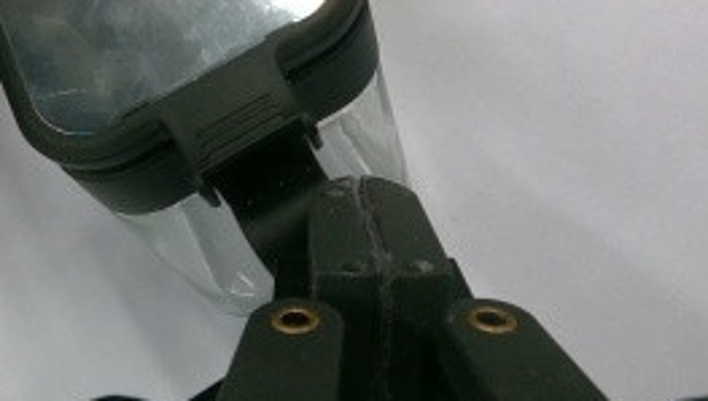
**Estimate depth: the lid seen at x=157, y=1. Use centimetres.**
11.9cm

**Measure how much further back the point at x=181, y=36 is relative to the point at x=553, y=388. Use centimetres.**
5.4cm

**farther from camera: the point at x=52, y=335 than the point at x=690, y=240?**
Yes

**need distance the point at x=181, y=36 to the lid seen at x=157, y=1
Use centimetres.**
1.1cm

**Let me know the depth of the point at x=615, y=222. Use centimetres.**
17.1cm

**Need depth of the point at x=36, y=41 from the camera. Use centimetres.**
11.8cm

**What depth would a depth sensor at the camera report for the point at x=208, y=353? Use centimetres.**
17.6cm

